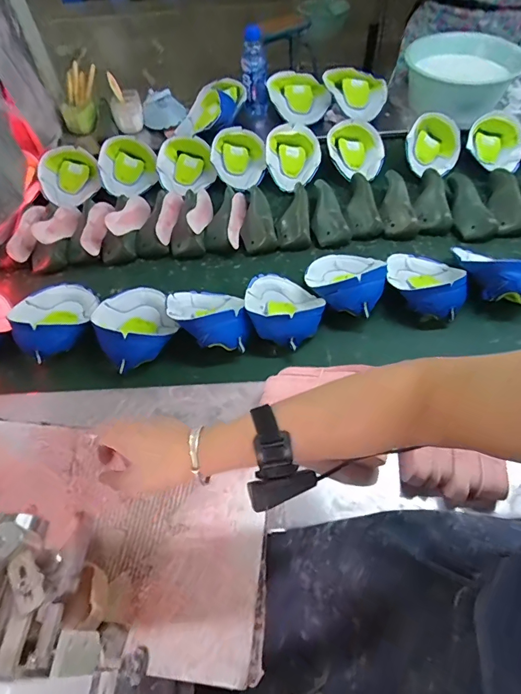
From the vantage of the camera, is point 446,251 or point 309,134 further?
point 309,134

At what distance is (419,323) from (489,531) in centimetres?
42.2

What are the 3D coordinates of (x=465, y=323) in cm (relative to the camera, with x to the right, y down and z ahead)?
(39.7, -4.5, 80.7)

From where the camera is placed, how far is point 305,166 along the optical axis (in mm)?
1116

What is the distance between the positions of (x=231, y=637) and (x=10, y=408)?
50.9cm

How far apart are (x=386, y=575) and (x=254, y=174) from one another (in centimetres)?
96.0

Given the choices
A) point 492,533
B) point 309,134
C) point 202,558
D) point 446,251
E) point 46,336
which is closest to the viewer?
point 492,533

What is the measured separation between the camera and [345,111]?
1.224m

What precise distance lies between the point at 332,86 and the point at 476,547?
4.164 ft

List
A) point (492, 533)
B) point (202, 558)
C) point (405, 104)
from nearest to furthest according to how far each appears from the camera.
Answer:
point (492, 533) → point (202, 558) → point (405, 104)

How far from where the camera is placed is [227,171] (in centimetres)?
110.5

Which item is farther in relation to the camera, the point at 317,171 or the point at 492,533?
the point at 317,171

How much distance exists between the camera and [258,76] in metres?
1.182

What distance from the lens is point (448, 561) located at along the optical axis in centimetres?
45.5

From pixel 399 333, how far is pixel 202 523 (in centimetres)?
49.0

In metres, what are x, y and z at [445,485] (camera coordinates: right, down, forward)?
(0.251, 0.188, 0.568)

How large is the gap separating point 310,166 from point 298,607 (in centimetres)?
100.0

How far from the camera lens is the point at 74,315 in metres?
0.843

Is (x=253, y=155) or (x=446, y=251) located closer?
(x=446, y=251)

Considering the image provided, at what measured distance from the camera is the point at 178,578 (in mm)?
544

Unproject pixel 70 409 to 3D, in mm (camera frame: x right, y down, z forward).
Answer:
(-318, 105, 700)

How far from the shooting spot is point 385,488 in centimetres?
59.9

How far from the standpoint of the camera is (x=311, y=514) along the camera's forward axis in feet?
1.961
